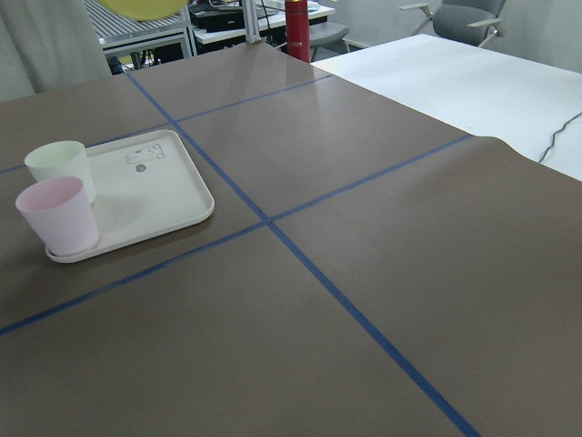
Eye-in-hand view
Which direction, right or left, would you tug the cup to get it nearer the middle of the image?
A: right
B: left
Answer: A
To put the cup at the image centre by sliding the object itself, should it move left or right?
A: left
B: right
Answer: B
